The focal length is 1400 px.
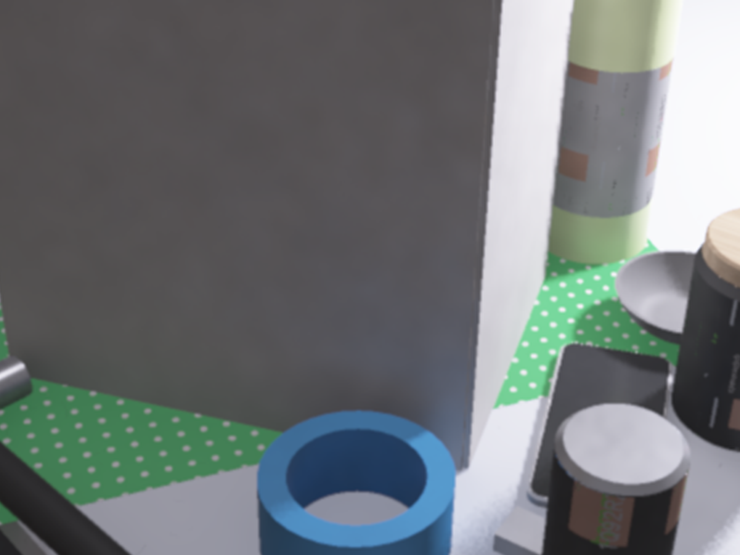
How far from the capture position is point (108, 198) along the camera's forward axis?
79.8 centimetres

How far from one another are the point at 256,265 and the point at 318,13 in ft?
0.534

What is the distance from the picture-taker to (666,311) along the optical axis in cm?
95.7

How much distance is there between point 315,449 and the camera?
784 mm

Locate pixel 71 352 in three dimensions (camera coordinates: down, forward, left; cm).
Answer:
(4.6, 87.3, 18.1)

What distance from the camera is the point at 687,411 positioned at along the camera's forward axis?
2.776 ft

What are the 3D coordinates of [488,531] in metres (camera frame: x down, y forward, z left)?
(0.144, 0.787, -0.067)

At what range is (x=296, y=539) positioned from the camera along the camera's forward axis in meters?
0.721

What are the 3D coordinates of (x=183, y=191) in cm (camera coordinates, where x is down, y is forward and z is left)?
(-4.7, 77.9, 10.2)

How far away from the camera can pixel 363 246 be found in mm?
760

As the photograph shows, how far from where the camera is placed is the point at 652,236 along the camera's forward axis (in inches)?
41.14

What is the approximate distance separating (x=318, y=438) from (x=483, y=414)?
11.7cm

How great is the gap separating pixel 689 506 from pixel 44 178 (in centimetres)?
41.4

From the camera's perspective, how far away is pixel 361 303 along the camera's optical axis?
782mm

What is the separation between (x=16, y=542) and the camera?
31.93 inches
